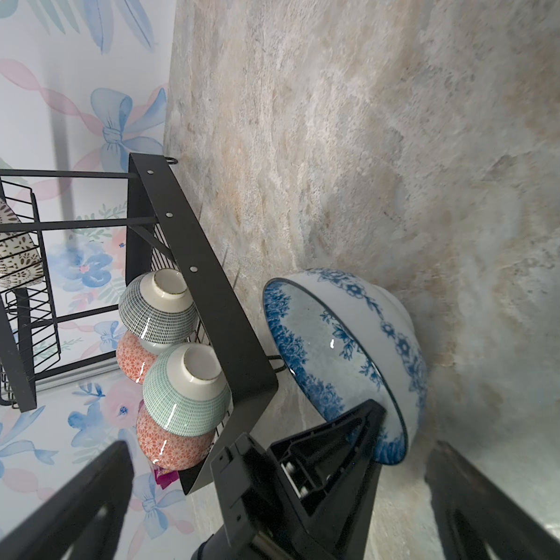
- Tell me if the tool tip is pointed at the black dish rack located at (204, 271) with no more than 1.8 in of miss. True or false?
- false
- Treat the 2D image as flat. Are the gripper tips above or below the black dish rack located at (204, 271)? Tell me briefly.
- In the 2D image, the gripper tips are below the black dish rack located at (204, 271).
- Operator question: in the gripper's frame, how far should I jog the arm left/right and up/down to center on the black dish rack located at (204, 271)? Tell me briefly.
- Move 3.7 in left and 2.6 in down.
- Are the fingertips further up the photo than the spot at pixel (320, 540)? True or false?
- True.
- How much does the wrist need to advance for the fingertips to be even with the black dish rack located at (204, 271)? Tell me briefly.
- 10.6 in ahead.
